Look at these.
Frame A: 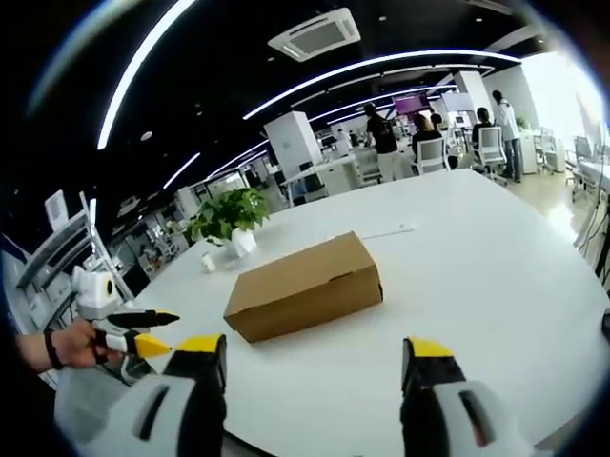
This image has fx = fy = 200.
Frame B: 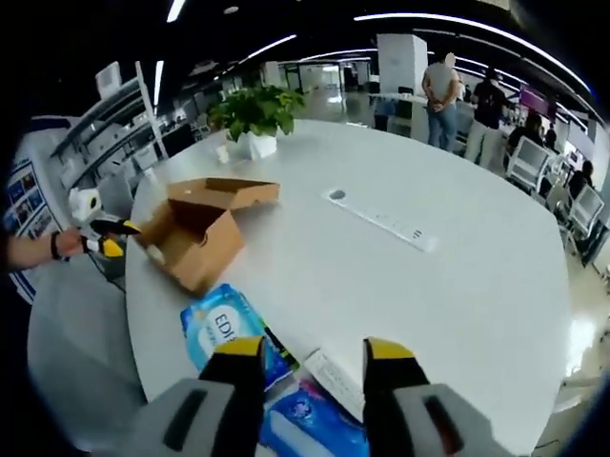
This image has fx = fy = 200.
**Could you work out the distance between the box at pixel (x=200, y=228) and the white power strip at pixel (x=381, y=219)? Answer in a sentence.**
From the box at pixel (x=200, y=228) to the white power strip at pixel (x=381, y=219) it is 44.0 centimeters.

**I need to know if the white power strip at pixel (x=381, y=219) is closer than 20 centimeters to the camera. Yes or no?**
No

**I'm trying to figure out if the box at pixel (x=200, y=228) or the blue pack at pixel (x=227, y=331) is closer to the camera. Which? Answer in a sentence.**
Comparing the box at pixel (x=200, y=228) and the blue pack at pixel (x=227, y=331), the smaller distance from the camera belongs to the blue pack.

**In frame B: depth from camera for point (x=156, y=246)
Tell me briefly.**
Point (x=156, y=246) appears at a camera distance of 43.9 centimeters.

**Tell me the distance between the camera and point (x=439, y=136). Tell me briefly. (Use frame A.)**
Point (x=439, y=136) is at a depth of 188.0 centimeters.

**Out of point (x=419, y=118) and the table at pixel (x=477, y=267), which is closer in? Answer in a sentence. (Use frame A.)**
When point (x=419, y=118) and the table at pixel (x=477, y=267) are compared by distance to the camera, the closer is the table at pixel (x=477, y=267).

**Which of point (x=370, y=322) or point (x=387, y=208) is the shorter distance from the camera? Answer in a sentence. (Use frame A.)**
Looking at point (x=370, y=322) and point (x=387, y=208), the camera sits closer to point (x=370, y=322).

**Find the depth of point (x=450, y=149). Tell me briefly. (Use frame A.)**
The range from the camera to point (x=450, y=149) is 276.4 centimeters.

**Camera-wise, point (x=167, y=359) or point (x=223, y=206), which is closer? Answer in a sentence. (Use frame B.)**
Point (x=167, y=359) and point (x=223, y=206) differ in depth, and the closer of them is point (x=167, y=359).

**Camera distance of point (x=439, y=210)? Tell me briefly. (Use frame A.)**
Measured from the camera, point (x=439, y=210) is 52.3 centimeters away.

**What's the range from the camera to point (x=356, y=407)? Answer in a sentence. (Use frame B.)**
The distance from the camera to point (x=356, y=407) comes out to 14.4 centimeters.

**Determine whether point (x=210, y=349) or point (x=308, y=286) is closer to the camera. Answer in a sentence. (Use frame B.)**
Of point (x=210, y=349) and point (x=308, y=286), the camera is closer to point (x=210, y=349).

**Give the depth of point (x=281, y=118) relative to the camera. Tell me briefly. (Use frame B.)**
Measured from the camera, point (x=281, y=118) is 58.6 centimeters away.

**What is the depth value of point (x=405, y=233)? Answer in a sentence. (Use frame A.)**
Seen from the camera, point (x=405, y=233) lies at a depth of 51.0 centimeters.

